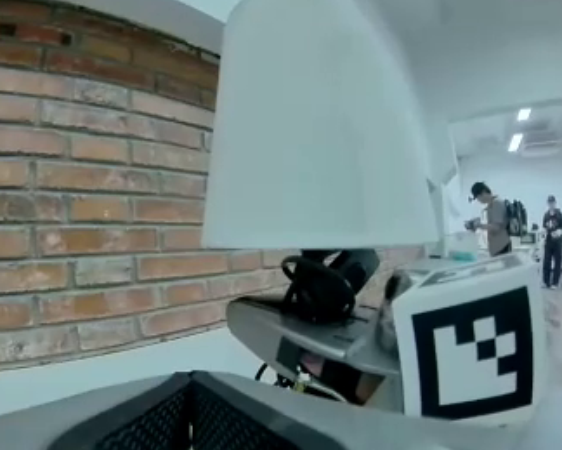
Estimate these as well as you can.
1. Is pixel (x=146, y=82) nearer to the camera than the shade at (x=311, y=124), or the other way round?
Pretty sure it's the shade at (x=311, y=124).
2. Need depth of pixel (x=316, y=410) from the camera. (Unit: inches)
Looks like 2.8 in.
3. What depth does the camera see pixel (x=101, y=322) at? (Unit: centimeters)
Roughly 37.7 cm from the viewpoint.
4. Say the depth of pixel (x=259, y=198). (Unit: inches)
Maybe 5.8 in.
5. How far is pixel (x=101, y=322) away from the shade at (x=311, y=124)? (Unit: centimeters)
Just about 46.9 cm.
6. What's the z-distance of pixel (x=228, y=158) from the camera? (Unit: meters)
I'd say 0.162 m.
